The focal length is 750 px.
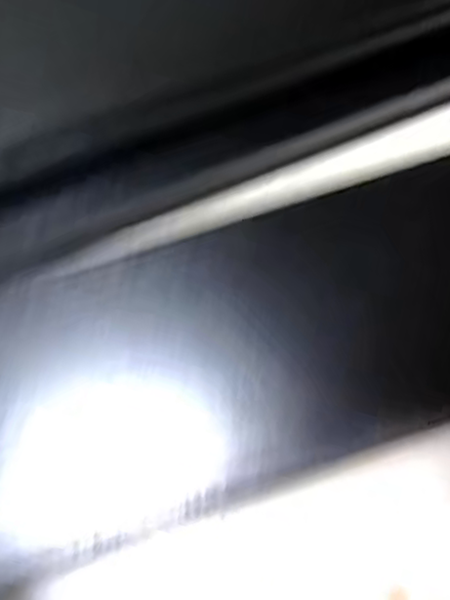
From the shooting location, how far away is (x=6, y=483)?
1.583 ft

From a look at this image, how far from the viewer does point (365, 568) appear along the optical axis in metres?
0.45

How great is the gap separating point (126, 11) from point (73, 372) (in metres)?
0.23

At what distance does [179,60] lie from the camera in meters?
0.41

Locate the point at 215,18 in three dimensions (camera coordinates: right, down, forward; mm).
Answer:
(-5, -159, 410)

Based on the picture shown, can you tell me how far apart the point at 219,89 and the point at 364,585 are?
0.30 metres

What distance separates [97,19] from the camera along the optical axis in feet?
1.34

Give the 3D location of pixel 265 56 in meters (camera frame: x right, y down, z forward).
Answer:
(0.023, -0.140, 0.416)

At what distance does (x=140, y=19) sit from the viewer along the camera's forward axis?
41.3cm

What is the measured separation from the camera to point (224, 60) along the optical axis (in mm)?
413

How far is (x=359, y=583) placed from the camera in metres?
0.45

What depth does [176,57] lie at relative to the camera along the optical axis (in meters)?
0.41

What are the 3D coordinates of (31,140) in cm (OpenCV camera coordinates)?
(-10.4, -8.8, 41.2)

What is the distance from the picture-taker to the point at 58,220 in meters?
0.48
